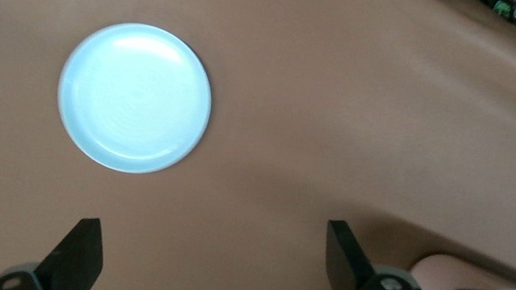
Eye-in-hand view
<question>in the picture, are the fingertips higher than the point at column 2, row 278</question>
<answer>Yes.</answer>
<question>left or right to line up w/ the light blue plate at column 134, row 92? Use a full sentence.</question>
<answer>With the gripper as reference, the light blue plate at column 134, row 92 sits to the left.</answer>
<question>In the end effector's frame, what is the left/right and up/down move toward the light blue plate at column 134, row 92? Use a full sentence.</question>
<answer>The in-plane displacement from the gripper axis to the light blue plate at column 134, row 92 amounts to 122 millimeters to the left and 40 millimeters up.</answer>
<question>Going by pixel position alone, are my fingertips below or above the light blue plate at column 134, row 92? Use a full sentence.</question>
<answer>In the frame, the fingertips are below the light blue plate at column 134, row 92.</answer>
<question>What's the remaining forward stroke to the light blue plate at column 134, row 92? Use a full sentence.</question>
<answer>Only counting the approach direction, the light blue plate at column 134, row 92 is forward of the fingertip plane by 328 millimeters.</answer>
